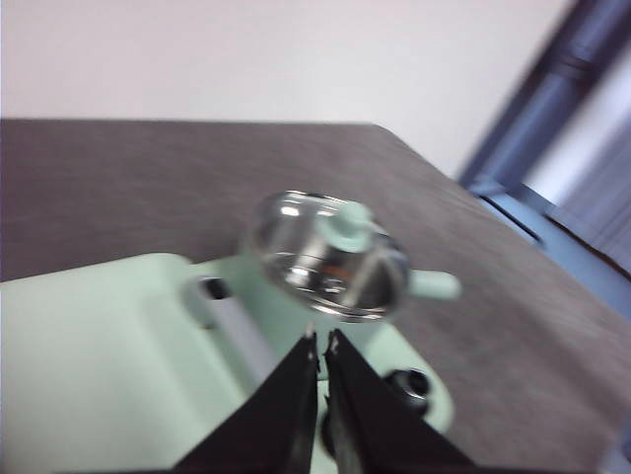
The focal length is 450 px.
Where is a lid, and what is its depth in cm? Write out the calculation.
Location: (320, 246)
Edge pixels: (252, 223), (407, 283)
Size in the image = √((407 − 252)² + (283 − 223)²) = 166 px
True size ≈ 15.0 cm
Depth = focal length × true size / size in the image = 450 × 15.0 / 166 = 40.7 cm
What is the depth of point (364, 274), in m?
0.413
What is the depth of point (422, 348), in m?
0.568
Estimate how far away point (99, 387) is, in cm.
29.0
